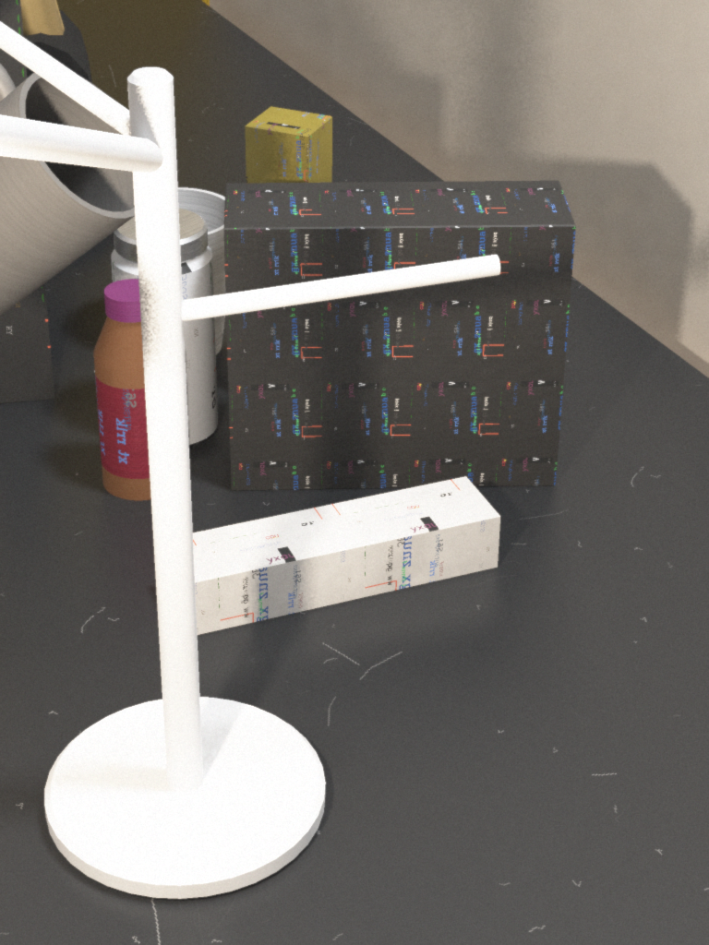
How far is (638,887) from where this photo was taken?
81.8cm

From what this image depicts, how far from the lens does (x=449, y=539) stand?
3.305 ft

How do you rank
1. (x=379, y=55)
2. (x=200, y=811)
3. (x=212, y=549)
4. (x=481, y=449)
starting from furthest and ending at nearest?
(x=379, y=55) > (x=481, y=449) > (x=212, y=549) > (x=200, y=811)

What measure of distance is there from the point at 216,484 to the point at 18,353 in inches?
6.61

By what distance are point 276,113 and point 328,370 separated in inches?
6.66

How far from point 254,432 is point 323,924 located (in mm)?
359

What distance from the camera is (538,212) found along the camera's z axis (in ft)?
3.382

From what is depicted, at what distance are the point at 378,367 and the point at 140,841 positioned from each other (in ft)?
1.135

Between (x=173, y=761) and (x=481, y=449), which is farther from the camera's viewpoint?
(x=481, y=449)

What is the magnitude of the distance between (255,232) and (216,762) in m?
0.306

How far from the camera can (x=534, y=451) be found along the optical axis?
1.093 meters

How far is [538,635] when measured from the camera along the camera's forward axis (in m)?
0.978

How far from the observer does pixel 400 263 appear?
3.360 feet

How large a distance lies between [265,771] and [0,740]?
13.8 centimetres

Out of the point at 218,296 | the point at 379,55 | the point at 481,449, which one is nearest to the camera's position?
the point at 218,296

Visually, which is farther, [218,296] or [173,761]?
[173,761]

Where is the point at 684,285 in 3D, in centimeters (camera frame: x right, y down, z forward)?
(23.5, -13.3, 130.2)

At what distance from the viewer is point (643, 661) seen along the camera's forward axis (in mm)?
960

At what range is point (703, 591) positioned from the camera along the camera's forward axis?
3.328ft

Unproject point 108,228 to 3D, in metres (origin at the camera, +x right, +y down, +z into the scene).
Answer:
(-0.105, -0.104, 0.779)

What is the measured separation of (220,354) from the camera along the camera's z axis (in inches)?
49.08

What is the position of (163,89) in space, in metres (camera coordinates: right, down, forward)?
(-0.070, -0.141, 0.673)
